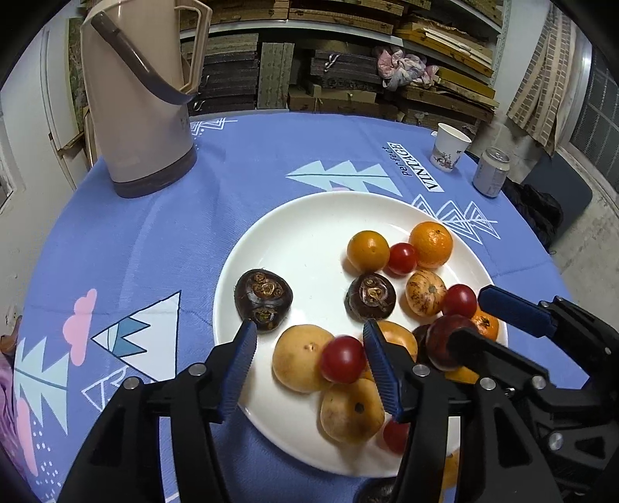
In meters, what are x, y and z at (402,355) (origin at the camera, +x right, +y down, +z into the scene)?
(0.038, 0.038, 0.088)

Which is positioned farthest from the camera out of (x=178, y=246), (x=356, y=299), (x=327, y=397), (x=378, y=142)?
(x=378, y=142)

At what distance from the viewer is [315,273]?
0.21 m

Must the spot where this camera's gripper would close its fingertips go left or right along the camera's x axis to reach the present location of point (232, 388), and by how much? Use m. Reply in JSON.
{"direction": "left", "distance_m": 0.030}

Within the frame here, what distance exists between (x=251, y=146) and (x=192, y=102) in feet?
3.35

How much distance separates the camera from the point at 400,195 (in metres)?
0.32

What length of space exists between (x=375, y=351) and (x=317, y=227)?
0.519ft

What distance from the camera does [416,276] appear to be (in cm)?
18.8

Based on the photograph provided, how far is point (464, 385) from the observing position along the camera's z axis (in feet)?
0.22

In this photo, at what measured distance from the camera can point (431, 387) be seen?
6.5 cm

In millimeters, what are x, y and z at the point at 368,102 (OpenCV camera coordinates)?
(321, -895, 1075)

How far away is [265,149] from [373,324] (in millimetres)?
352

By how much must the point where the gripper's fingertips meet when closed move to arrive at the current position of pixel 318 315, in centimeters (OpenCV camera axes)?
(0.7, 0.8, 6.1)

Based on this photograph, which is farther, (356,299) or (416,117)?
(416,117)

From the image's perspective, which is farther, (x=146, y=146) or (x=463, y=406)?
(x=146, y=146)

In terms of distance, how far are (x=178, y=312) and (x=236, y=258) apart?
0.250 feet

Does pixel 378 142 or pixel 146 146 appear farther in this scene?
pixel 378 142

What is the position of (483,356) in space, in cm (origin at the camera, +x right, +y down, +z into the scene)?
(7.6, 4.1, 7.9)

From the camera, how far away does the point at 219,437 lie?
0.424 ft

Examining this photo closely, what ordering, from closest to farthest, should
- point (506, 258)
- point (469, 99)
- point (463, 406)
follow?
point (463, 406), point (506, 258), point (469, 99)

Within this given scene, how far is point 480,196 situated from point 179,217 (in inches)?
20.08

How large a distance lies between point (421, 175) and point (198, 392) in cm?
42.9

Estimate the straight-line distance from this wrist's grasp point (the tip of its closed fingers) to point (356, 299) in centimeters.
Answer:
6.2

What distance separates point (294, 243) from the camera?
8.79 inches

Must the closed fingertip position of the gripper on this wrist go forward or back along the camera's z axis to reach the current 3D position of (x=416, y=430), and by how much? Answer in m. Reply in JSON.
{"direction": "back", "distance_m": 0.081}

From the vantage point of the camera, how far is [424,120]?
3.553 feet

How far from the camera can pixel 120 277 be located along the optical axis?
19.6 centimetres
